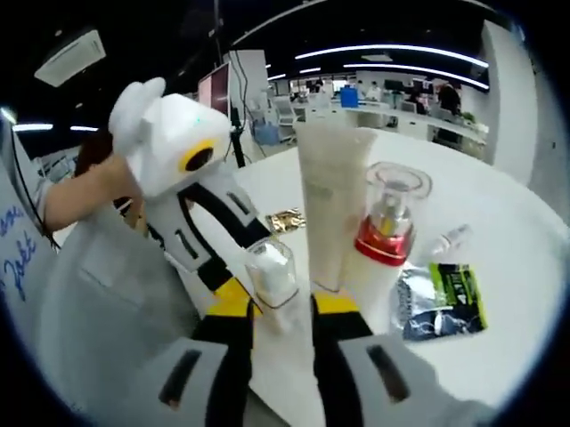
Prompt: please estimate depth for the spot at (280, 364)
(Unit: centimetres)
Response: About 14.2 centimetres.

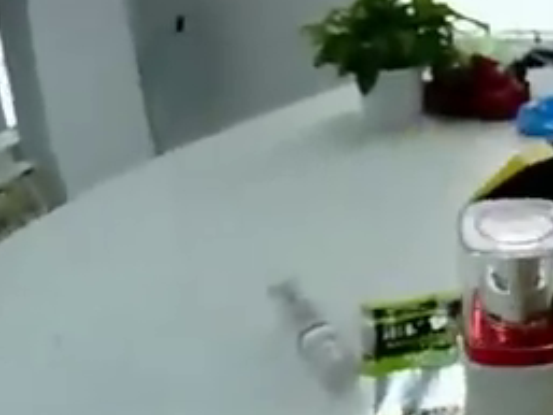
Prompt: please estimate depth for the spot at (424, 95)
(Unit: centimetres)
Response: About 103.1 centimetres.

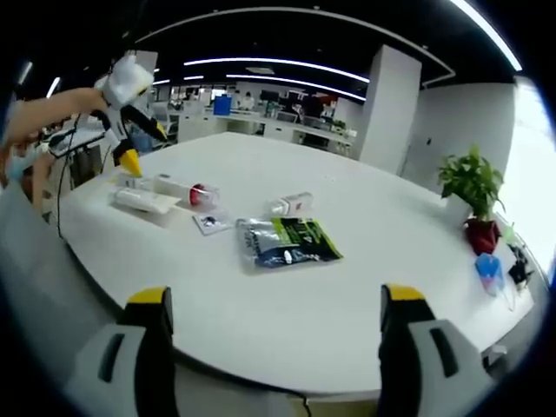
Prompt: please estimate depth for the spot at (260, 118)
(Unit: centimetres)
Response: About 277.1 centimetres.

